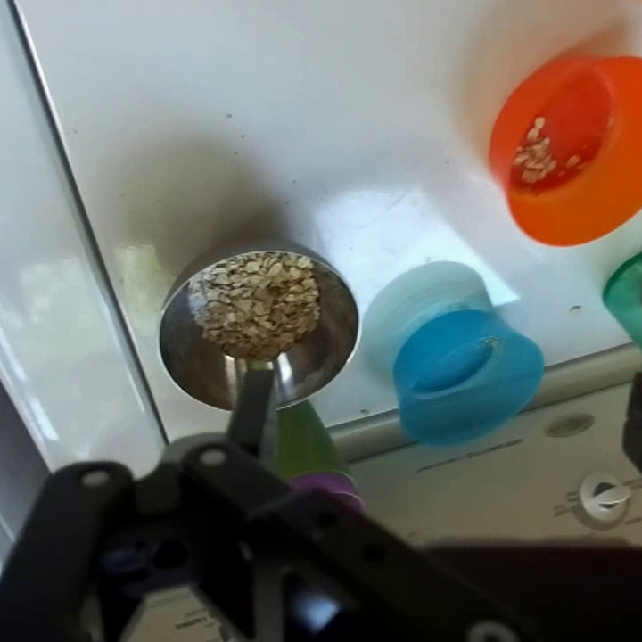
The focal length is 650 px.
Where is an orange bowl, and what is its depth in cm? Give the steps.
Location: (628, 168)
Opposite edges: (552, 59), (628, 221)
Span in pixels = √((628 − 552)² + (221 − 59)²) = 179 px
Physical span ≈ 11.4 cm
Depth = focal length × physical span ÷ span in pixels = 650 × 11.4 ÷ 179 = 41.4 cm
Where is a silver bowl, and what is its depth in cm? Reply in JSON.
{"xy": [333, 325], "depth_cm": 41.7}
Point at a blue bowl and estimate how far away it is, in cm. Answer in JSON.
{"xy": [468, 384], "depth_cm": 54.2}
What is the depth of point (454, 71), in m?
0.387
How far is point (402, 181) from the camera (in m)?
0.421
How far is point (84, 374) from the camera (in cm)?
44.4
